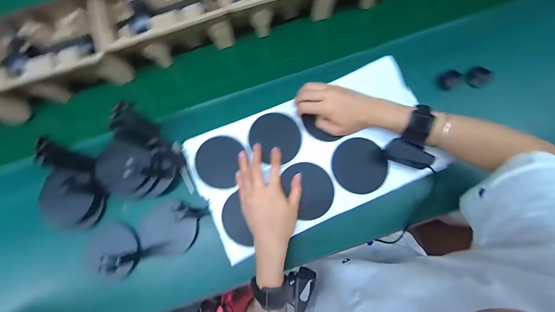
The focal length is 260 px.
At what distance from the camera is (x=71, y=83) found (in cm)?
53.1

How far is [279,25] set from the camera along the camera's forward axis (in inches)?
24.53

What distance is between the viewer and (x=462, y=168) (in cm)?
42.9

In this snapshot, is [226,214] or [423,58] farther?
[423,58]

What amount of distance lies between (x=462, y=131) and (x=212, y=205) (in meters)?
0.417

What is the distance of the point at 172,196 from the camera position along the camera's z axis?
481mm

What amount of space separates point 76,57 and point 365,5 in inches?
22.58

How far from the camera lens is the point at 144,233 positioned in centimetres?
47.1

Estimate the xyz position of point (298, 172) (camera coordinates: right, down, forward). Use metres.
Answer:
(0.035, 0.027, 0.440)

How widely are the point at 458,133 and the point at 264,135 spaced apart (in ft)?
1.014

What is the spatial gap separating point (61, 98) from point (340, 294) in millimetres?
643

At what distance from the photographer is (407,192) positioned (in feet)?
1.577

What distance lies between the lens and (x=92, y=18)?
458 millimetres

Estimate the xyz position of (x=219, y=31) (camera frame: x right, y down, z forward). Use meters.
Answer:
(-0.113, -0.244, 0.509)

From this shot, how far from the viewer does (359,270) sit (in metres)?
0.381

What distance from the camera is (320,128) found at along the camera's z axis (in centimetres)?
44.2

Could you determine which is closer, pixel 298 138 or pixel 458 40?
pixel 298 138

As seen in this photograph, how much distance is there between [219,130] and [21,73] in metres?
0.351

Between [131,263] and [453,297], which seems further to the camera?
[131,263]

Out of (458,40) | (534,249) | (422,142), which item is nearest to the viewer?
(534,249)

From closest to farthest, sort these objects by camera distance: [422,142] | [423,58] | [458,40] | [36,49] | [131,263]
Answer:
[422,142] → [131,263] → [36,49] → [458,40] → [423,58]

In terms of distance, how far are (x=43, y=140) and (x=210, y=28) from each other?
0.334m

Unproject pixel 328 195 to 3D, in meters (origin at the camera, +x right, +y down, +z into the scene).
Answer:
(0.084, 0.065, 0.426)
